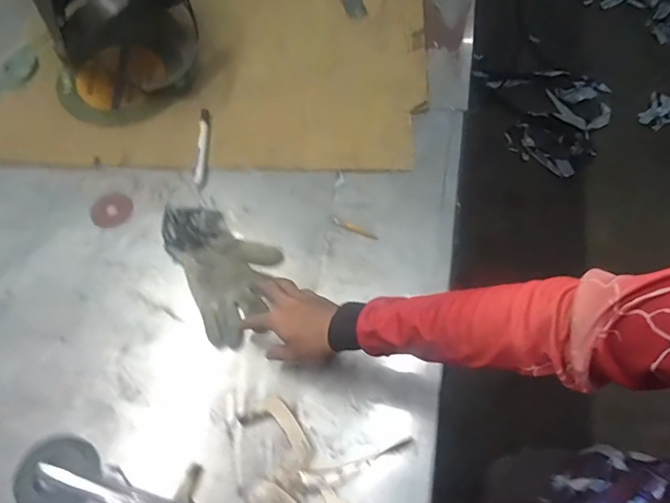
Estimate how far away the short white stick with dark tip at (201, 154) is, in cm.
76.5
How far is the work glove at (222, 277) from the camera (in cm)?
67.6
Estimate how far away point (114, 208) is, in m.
0.726
